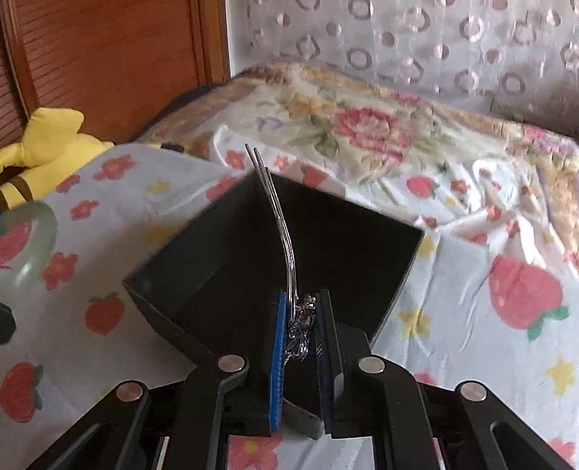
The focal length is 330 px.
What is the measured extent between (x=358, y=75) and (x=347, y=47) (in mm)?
193

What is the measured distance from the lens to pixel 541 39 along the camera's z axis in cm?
113.8

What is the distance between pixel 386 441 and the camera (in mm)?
54

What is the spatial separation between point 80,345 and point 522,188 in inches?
38.40

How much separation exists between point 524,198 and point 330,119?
0.620 m

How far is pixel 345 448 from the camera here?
0.498 ft

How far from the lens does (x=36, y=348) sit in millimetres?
188

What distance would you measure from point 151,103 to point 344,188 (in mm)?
783

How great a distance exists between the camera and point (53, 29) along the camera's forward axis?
54.5 cm

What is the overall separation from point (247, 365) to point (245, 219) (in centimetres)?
16.9

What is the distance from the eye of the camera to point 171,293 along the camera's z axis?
0.204 meters

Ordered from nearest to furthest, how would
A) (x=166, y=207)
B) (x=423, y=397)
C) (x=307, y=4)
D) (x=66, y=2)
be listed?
1. (x=423, y=397)
2. (x=166, y=207)
3. (x=66, y=2)
4. (x=307, y=4)

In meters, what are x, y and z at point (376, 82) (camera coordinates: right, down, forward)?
(0.529, -0.925, 1.804)

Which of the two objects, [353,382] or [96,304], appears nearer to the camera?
[353,382]

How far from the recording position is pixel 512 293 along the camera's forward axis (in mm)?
212

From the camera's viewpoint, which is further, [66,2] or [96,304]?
[66,2]

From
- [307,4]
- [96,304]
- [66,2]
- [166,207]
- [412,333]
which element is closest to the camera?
[412,333]

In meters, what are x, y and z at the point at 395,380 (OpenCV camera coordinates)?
(0.025, 0.035, 0.071)

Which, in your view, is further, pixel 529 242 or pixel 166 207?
pixel 529 242

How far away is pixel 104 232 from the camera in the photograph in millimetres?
275

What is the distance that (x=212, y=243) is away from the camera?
0.222 meters

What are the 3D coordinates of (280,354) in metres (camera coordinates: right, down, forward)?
(-0.003, 0.033, 0.086)

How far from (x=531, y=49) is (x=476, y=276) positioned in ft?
6.053
